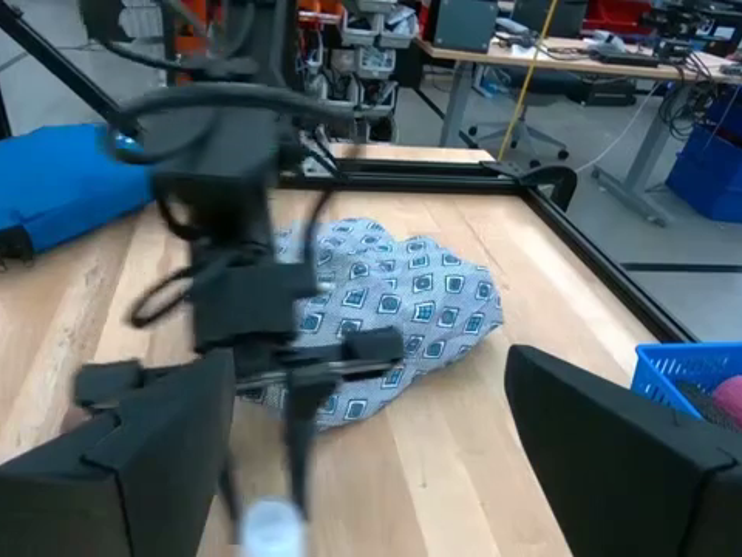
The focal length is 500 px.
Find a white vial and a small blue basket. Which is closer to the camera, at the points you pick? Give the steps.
White vial: at (277, 512), depth ~ 27.0 cm
Small blue basket: at (704, 364), depth ~ 41.2 cm
Comparison: 27.0 < 41.2
Closer: white vial
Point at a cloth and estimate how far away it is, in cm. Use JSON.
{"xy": [407, 287], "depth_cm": 42.3}
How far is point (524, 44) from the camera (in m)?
2.377
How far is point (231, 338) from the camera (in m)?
0.238
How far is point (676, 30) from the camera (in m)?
2.769
